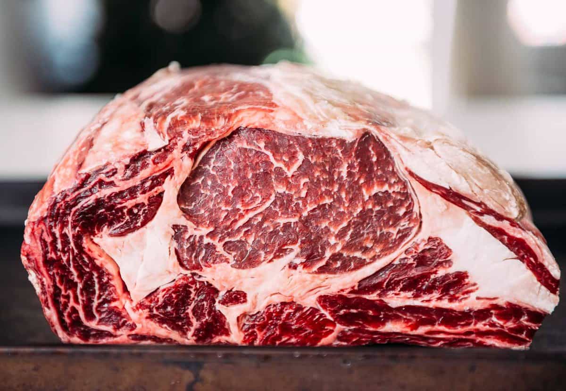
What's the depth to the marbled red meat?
0.439 metres.
